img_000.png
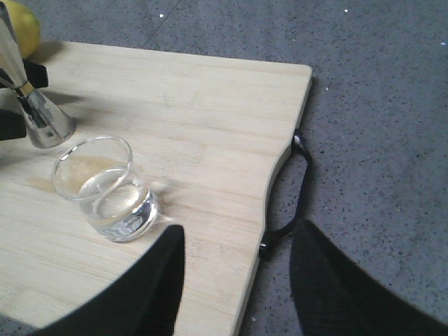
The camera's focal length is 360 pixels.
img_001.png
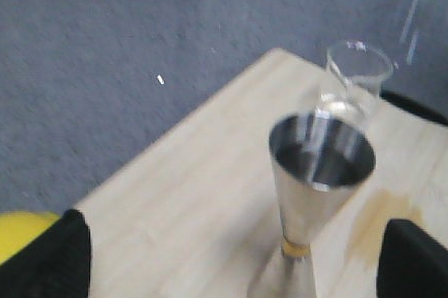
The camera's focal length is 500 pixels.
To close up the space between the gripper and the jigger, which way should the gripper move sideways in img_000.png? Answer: left
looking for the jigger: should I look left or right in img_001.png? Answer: right
